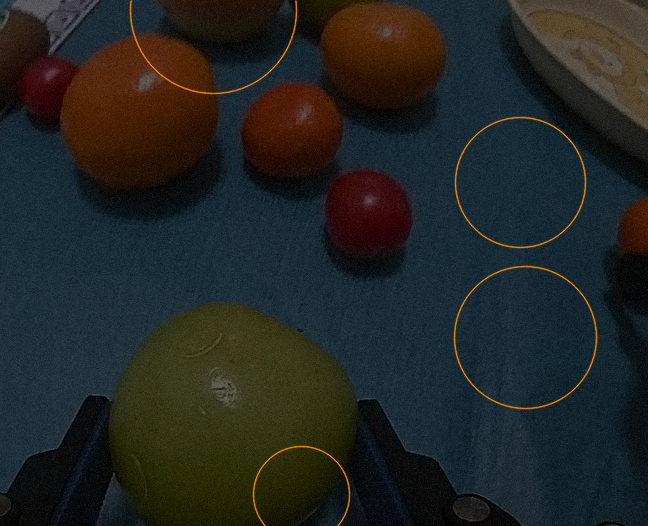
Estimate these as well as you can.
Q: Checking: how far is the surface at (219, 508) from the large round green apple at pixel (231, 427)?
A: 1.6 centimeters
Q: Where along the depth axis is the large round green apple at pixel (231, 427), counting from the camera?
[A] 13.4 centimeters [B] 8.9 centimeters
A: B
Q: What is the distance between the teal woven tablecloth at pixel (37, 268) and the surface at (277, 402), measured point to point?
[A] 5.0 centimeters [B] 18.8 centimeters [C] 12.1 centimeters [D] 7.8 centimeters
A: C
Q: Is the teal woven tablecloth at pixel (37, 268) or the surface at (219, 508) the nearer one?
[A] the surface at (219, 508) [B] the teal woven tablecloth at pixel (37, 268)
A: A
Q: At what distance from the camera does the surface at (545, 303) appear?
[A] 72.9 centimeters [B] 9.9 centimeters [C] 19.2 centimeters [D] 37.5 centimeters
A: C
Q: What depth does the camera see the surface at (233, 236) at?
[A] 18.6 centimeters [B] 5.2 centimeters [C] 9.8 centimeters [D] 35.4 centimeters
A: A
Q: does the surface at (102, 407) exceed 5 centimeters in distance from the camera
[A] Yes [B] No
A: A
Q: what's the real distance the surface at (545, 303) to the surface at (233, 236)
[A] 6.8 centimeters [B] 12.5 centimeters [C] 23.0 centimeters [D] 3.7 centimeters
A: B
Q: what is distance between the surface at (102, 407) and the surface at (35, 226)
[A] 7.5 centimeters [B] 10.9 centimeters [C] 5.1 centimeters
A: B
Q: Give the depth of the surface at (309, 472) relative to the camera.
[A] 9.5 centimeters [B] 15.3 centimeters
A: A
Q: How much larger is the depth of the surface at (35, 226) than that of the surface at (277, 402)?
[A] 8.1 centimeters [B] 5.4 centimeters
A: A
